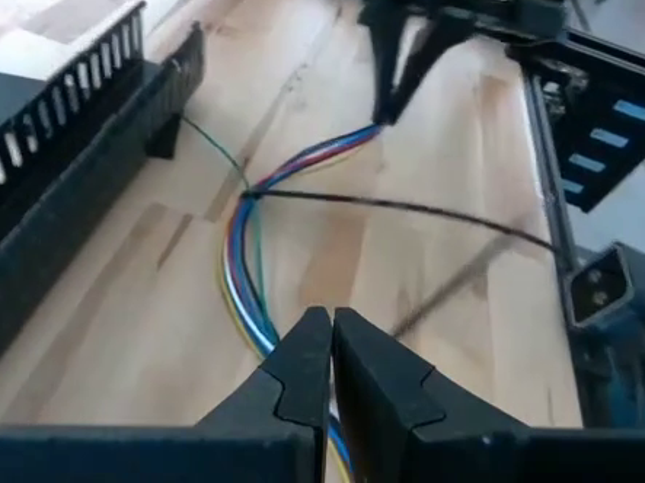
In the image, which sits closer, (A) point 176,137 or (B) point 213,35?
(A) point 176,137

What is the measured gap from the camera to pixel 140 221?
275 mm

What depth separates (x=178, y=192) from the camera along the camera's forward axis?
0.298 m

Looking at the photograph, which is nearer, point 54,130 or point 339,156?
point 54,130

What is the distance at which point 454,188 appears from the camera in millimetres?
388

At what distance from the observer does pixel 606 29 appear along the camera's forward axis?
3411 millimetres

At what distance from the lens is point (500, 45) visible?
0.620 metres

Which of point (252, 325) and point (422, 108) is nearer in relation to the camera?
point (252, 325)

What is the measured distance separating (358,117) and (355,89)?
0.045m

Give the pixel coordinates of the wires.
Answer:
[251, 304]

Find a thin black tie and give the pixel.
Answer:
(248, 200)

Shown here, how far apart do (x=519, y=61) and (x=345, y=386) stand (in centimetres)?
61.4

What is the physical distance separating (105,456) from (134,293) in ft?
0.744

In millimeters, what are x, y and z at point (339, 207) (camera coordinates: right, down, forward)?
(11, -24, 333)

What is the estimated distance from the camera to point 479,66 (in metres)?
0.559

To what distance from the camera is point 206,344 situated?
23.7cm

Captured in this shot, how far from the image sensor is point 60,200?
21.9 cm

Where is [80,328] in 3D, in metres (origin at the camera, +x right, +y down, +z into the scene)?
(-0.119, 0.043, 0.222)

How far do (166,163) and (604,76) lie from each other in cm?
57.8
